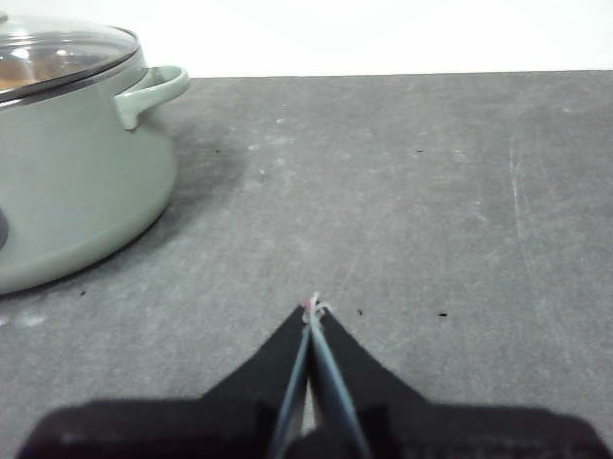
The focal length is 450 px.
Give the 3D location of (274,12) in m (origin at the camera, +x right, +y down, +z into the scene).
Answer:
(-0.048, -0.325, 0.675)

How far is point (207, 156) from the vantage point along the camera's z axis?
0.498 metres

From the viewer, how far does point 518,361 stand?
0.828ft

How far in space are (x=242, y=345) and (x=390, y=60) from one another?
0.565 meters

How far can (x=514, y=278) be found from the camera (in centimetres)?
30.8

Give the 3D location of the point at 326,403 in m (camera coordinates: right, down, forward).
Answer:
(0.005, 0.039, 0.100)

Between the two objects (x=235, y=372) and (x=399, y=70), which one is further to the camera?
(x=399, y=70)

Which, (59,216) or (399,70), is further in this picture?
(399,70)

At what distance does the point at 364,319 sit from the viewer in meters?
0.285

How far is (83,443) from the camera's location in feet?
0.171

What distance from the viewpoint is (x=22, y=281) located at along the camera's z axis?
0.299m

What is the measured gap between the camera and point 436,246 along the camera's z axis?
342 mm

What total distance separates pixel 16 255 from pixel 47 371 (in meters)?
0.076

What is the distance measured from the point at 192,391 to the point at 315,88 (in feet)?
1.744

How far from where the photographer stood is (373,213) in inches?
15.18

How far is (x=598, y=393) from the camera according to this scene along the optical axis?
23.3 cm

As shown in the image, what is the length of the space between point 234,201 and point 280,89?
12.90 inches

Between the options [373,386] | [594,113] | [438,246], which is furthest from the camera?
[594,113]

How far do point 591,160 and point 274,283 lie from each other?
34.5 centimetres

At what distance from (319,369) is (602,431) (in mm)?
190

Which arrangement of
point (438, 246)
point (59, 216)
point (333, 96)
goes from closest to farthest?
point (59, 216), point (438, 246), point (333, 96)

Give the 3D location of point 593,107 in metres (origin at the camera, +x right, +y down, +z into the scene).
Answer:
(0.355, -0.151, 0.551)

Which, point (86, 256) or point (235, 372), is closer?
point (235, 372)
